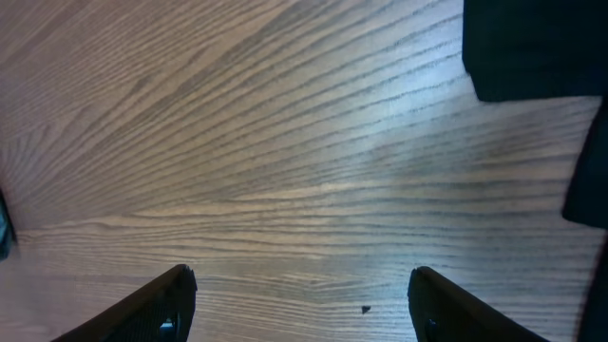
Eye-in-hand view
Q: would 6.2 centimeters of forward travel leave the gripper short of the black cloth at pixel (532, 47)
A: Yes.
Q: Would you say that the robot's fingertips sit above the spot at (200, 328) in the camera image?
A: Yes.
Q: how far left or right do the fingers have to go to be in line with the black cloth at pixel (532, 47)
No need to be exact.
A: 11 centimeters to the right, roughly.
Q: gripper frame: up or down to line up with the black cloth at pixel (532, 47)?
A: You'd move up.
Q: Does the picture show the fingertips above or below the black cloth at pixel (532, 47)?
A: The fingertips appear below the black cloth at pixel (532, 47) in the picture.
